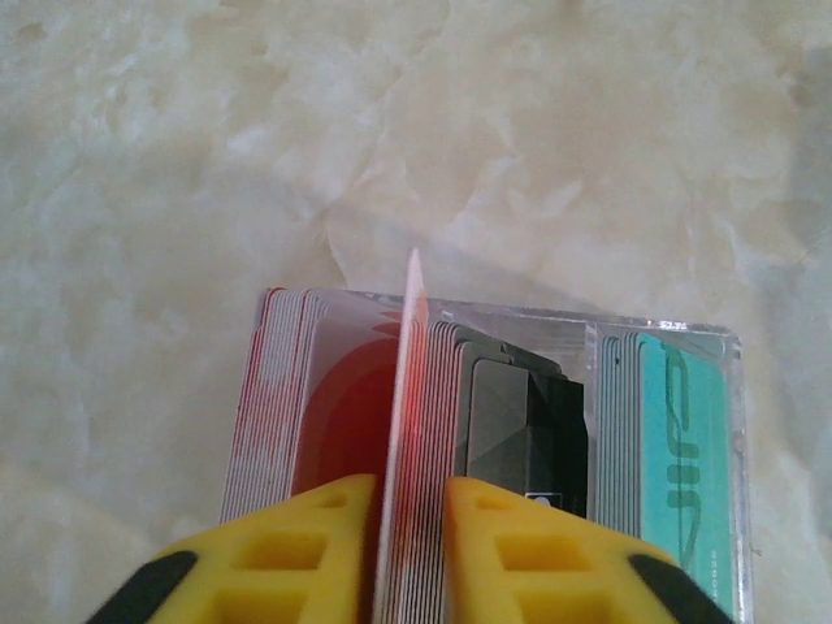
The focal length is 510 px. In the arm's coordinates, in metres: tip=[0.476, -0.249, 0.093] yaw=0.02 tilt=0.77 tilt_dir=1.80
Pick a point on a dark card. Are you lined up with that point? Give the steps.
Dark card: pixel (514, 423)
Spot straight below the gripper: (417, 501)
Error right in the image: about 0.019 m
Error up in the image: about 0.017 m
Image right, in the arm's axes = (cos(yaw), sin(yaw)) = (cos(0.02), sin(0.02)) = (1.000, 0.020)
Image up, in the arm's axes = (-sin(yaw), cos(yaw)) = (-0.020, 1.000)
Move = error right * image right + error up * image up = 0.019 * (1.000, 0.020) + 0.017 * (-0.020, 1.000) = (0.019, 0.017) m
New position = tip + move = (0.476, -0.249) + (0.019, 0.017) = (0.495, -0.232) m
Distance to move = sqrt(0.019^2 + 0.017^2) = 0.025 m
Lined up (within 0.02 m)? 0.025 >= 0.02, so no
